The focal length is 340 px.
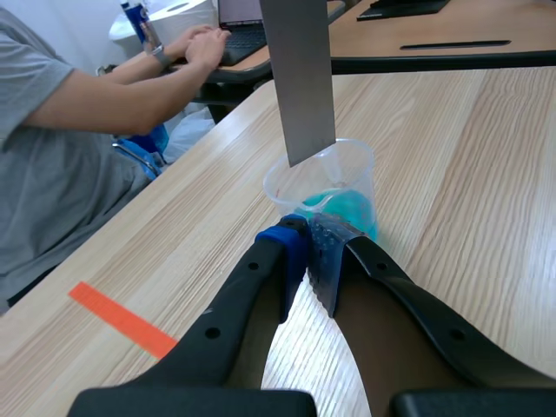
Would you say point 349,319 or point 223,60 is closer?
point 349,319

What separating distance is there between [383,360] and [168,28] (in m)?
1.184

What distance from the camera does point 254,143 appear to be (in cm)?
52.6

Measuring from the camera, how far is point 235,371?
6.3cm

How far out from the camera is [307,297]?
298 millimetres

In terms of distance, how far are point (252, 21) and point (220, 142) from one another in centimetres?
66.6

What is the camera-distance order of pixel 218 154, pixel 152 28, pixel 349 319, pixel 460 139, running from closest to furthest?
pixel 349 319 → pixel 460 139 → pixel 218 154 → pixel 152 28

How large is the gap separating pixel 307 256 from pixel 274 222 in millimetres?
268

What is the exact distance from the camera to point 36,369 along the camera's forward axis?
32.3 centimetres

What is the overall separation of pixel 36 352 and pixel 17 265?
1.300 feet

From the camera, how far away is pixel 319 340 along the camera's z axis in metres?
0.267

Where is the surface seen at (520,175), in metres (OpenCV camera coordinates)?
(0.235, -0.039, 0.331)

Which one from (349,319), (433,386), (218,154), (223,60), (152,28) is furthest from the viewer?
(152,28)

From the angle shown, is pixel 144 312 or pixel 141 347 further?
pixel 144 312

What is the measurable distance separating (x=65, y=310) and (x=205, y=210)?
0.622 ft

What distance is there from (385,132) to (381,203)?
137 mm

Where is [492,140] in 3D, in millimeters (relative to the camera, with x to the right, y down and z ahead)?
(237, -84, 380)

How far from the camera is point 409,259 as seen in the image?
0.298 meters

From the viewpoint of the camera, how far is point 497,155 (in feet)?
1.179

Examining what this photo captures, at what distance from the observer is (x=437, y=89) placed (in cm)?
49.2

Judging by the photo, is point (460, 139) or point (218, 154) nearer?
point (460, 139)

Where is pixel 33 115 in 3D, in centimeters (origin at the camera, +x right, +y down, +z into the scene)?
(-39.9, -16.1, 54.4)

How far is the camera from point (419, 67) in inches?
23.12
